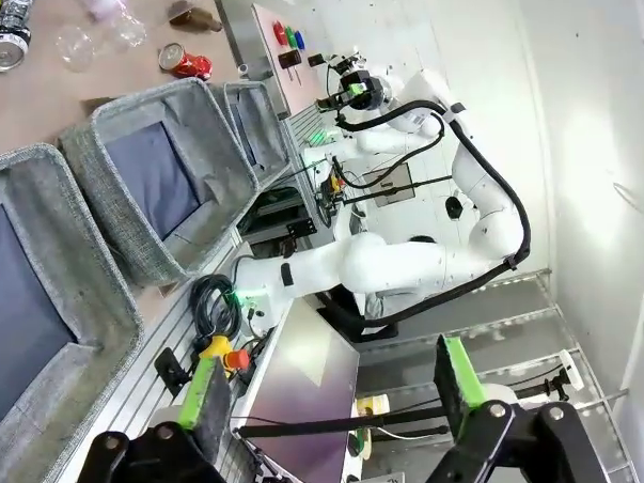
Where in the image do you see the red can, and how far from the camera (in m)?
[186,64], 0.632 m

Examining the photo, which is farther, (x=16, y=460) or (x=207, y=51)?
(x=207, y=51)

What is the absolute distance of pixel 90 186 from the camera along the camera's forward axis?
1.179ft

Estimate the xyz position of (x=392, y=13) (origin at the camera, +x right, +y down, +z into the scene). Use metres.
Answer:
(0.663, -2.131, 3.154)

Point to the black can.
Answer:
(5, 32)

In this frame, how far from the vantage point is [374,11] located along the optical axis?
10.381 feet

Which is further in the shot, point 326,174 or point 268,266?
point 326,174

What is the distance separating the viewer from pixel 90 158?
0.346 metres

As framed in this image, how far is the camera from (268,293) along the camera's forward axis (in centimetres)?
95.5

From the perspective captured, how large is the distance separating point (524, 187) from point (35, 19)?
4.285 m

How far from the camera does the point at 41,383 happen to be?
0.944 feet

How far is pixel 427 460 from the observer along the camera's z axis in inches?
112.55

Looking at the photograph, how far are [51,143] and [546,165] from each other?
13.891 feet

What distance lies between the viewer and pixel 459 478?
7.4 cm

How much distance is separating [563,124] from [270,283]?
10.876ft

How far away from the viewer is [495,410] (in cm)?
9.4

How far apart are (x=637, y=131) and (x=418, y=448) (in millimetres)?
3032

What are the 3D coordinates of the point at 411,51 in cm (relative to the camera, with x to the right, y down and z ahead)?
(85.1, -179.5, 331.0)

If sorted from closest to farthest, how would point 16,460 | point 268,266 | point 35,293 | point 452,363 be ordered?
point 452,363 < point 16,460 < point 35,293 < point 268,266
